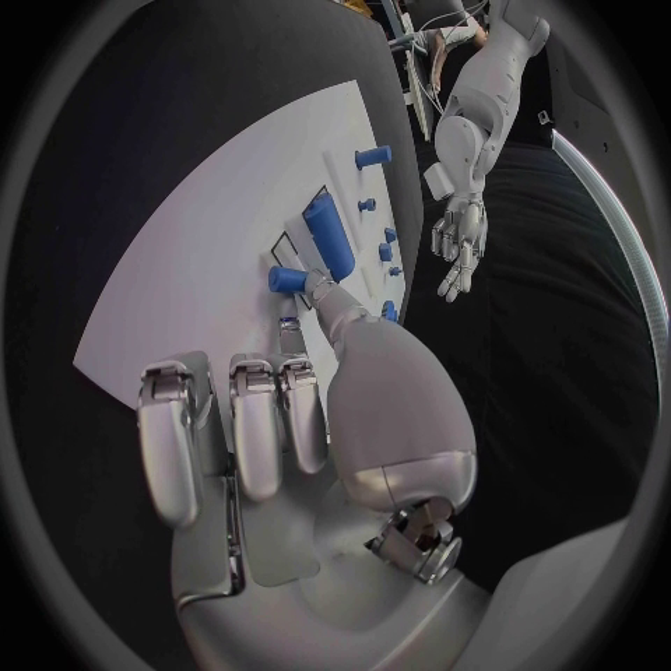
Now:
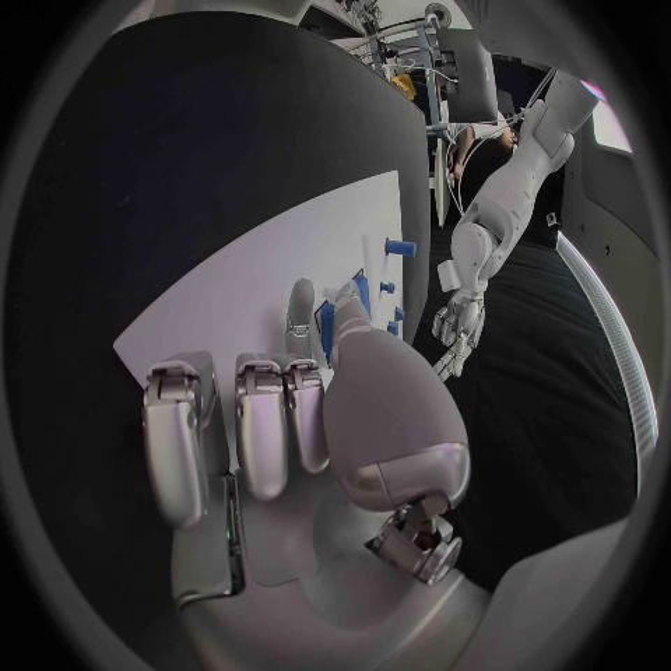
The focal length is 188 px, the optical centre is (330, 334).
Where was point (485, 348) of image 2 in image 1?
[492, 258]
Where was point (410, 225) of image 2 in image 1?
[386, 138]
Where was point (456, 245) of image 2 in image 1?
[441, 144]
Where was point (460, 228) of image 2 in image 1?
[442, 125]
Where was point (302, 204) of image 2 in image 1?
[234, 139]
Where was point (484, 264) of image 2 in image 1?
[477, 160]
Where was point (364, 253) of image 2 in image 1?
[329, 173]
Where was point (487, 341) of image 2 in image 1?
[493, 251]
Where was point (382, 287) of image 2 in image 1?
[361, 206]
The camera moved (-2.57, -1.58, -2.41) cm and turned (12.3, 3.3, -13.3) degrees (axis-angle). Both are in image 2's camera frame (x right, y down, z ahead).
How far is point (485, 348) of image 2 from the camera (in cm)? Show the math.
Same point in image 1: (492, 258)
Lens distortion: too large to triangulate
Depth ≈ 88.2 cm
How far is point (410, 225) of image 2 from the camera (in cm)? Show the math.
Same point in image 1: (386, 138)
Lens distortion: too large to triangulate
Depth ≈ 38.0 cm
